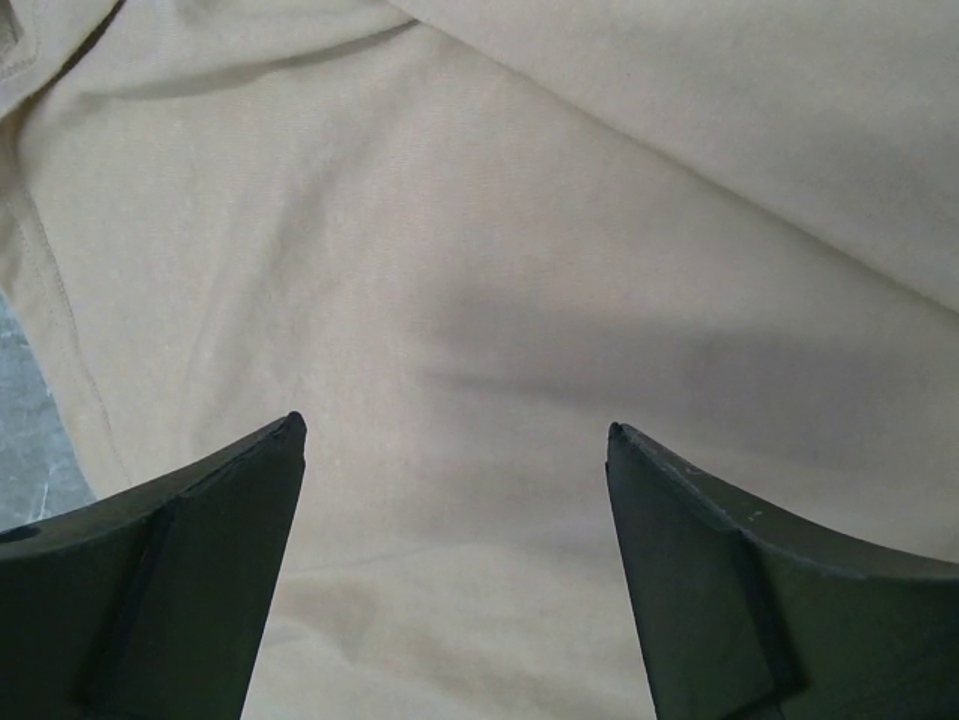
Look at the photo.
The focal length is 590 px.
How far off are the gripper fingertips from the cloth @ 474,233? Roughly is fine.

roughly 7 centimeters

